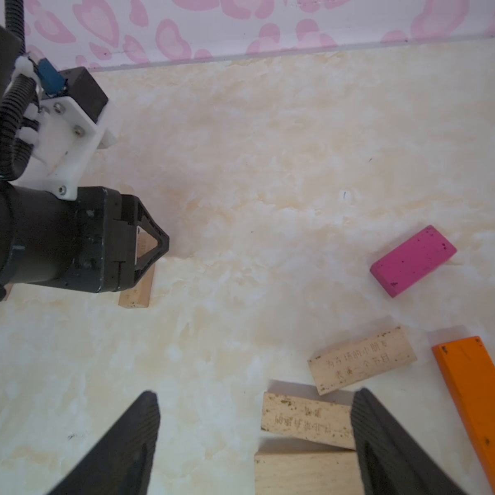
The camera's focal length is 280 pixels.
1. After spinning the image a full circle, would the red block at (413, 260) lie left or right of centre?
right
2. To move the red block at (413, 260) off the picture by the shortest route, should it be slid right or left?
right
